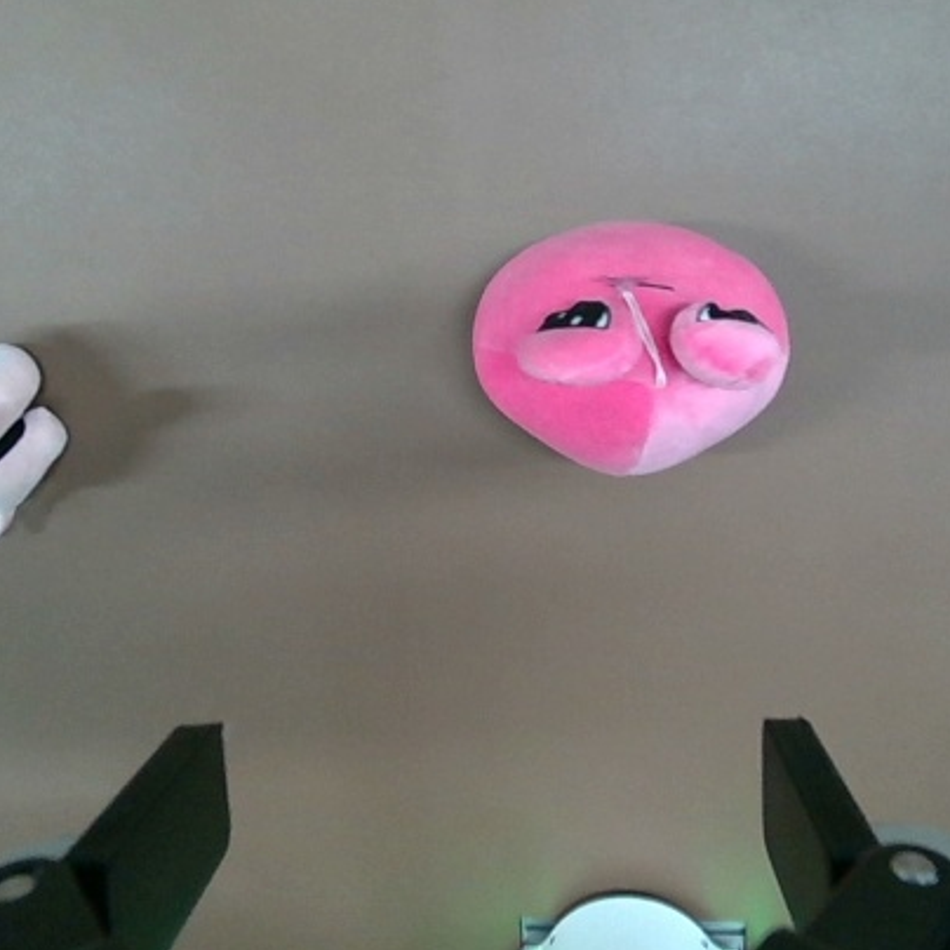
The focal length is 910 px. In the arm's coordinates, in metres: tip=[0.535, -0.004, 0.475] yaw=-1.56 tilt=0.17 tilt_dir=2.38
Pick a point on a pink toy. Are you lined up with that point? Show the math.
Pink toy: pixel (631, 342)
Spot straight below the gripper: (597, 389)
Error right in the picture ~ 0.016 m
Error up in the picture ~ 0.023 m
Picture right, in the arm's axes = (cos(yaw), sin(yaw)) = (cos(-1.56), sin(-1.56)) = (0.011, -1.000)
Picture up, in the arm's axes = (-sin(yaw), cos(yaw)) = (1.000, 0.011)
Move = error right * picture right + error up * picture up = 0.016 * (0.011, -1.000) + 0.023 * (1.000, 0.011) = (0.023, -0.016) m
Target = tip + move = (0.535, -0.004) + (0.023, -0.016) = (0.558, -0.020) m
Length of the move = sqrt(0.023**2 + (-0.016)**2) = 0.028 m
Lined up (within 0.02 m)? 0.028 >= 0.02, so no
